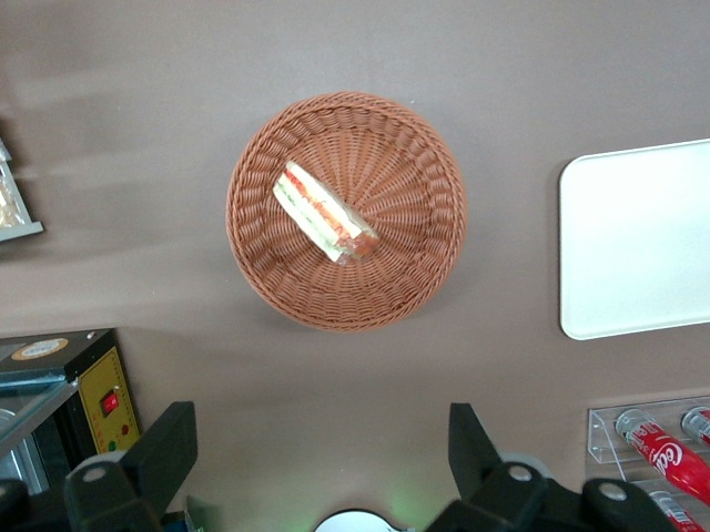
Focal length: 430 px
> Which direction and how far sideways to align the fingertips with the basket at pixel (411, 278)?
I'd say 8.5 centimeters to the right.
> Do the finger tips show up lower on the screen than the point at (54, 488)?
No.
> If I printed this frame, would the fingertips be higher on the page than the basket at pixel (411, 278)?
No.
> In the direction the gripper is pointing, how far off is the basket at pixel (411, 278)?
Roughly 41.3 centimeters ahead of the tips.
